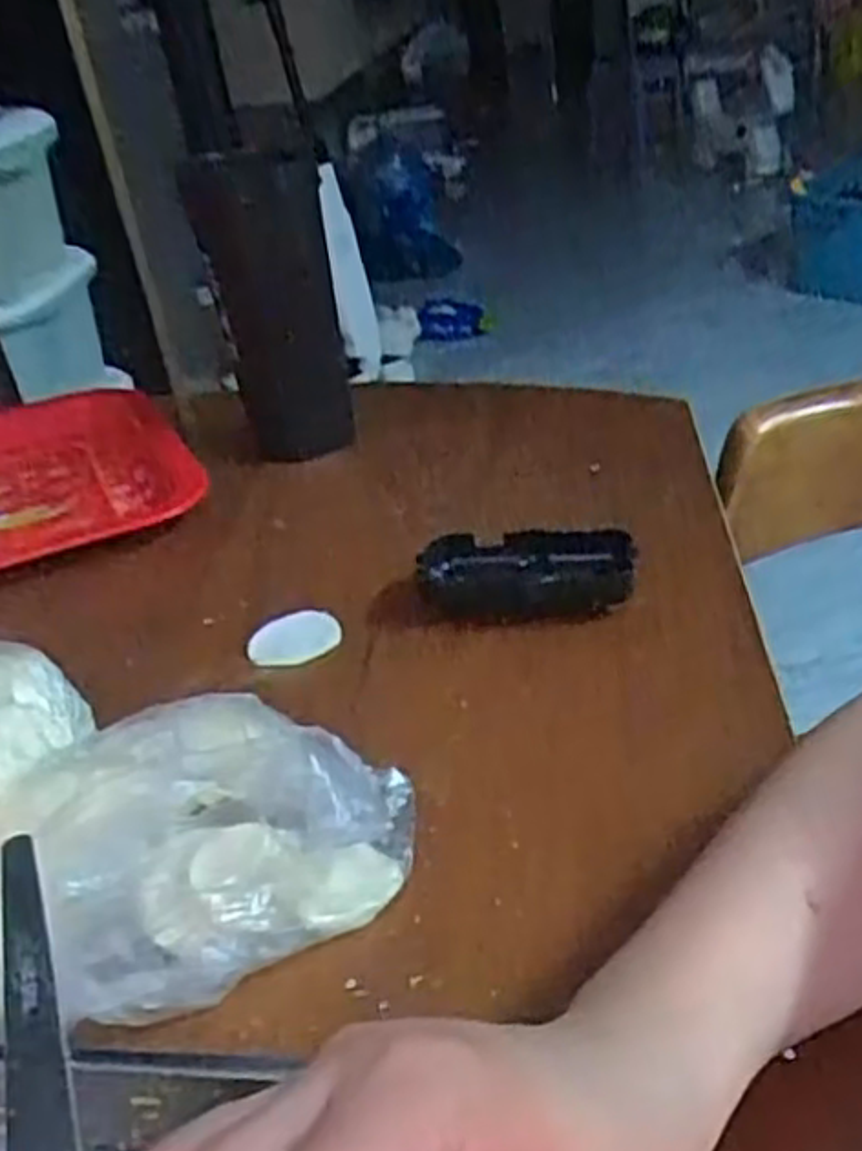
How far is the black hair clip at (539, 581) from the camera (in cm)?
58.6
